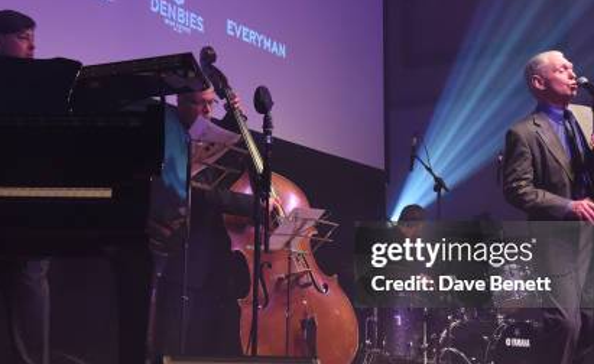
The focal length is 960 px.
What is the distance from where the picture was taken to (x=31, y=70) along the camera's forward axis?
11.1 ft

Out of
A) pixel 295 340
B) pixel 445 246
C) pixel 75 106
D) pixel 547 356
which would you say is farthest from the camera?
pixel 445 246

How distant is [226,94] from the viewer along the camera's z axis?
4.89 meters

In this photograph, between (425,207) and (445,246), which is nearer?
(445,246)

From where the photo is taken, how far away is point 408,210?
24.2 ft

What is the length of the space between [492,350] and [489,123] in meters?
2.82

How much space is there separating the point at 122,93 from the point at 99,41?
1517 millimetres

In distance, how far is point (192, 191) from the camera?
4767 millimetres

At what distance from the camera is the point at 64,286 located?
4.76 metres

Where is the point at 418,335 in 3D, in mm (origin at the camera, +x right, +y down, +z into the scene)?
(833, 1057, 6643)

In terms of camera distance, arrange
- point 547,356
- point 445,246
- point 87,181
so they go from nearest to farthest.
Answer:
point 87,181
point 547,356
point 445,246

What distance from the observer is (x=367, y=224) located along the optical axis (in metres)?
7.14

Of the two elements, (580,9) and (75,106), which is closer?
(75,106)

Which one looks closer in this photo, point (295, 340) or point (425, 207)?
point (295, 340)

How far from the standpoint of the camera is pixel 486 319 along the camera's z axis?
21.6ft

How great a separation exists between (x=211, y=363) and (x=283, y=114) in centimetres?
408

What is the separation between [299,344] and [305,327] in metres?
0.10

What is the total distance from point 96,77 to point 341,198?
4934 millimetres

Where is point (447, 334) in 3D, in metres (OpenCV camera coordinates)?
(1.01, 1.02, 6.48)

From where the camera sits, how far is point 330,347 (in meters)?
5.57

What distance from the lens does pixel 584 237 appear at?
14.4 ft

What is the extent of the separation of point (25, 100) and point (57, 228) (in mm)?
755

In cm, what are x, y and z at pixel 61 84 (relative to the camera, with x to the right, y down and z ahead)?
(-86, -36, 349)
